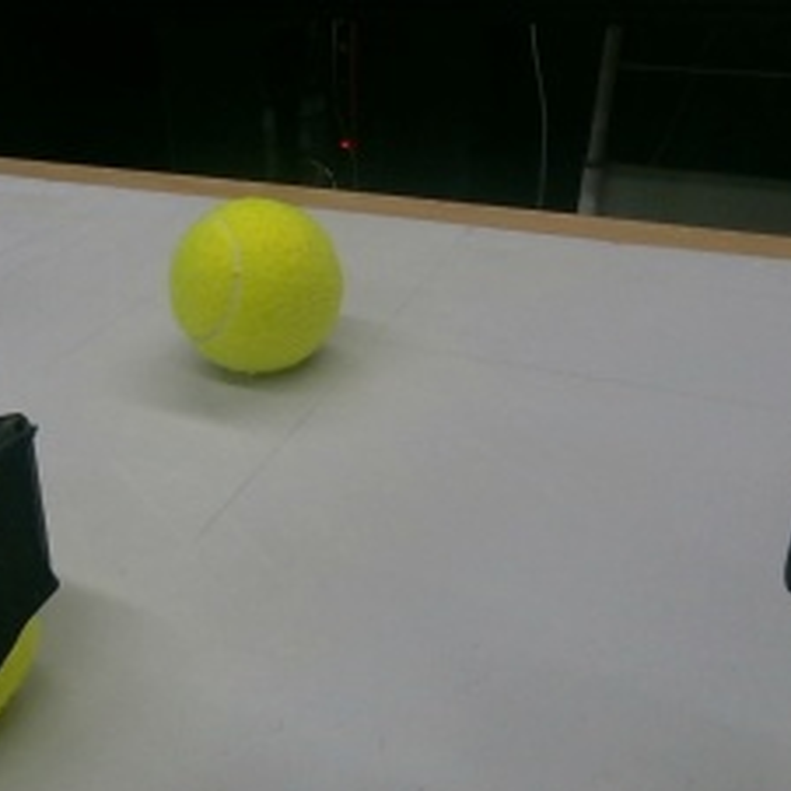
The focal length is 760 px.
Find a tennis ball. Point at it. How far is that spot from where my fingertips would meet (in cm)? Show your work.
Where the fingertips would meet: pixel (412, 464), depth ≈ 11.2 cm
Tennis ball: pixel (257, 274), depth ≈ 26.3 cm
Forward = object depth - fingertip depth = 26.3 - 11.2 = 15.1 cm
Right of the fingertips ≈ -4.2 cm
Down from the fingertips ≈ -5.7 cm
Total distance = √(forward² + right² + down²) = √(15.1² + (-4.2)² + (-5.7)²) = 16.7 cm
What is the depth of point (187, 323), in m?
0.280
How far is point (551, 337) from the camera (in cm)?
32.2
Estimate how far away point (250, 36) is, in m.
1.475
